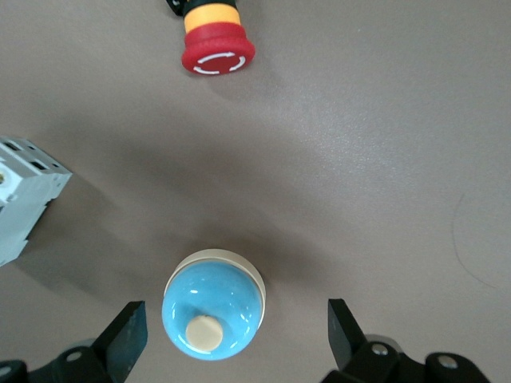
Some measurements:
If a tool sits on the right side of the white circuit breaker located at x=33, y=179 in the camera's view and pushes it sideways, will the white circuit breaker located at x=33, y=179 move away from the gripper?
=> yes
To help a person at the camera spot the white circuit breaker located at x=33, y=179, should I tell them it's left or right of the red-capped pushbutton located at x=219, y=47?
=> left
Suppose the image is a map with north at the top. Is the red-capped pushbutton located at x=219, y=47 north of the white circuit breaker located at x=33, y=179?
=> yes
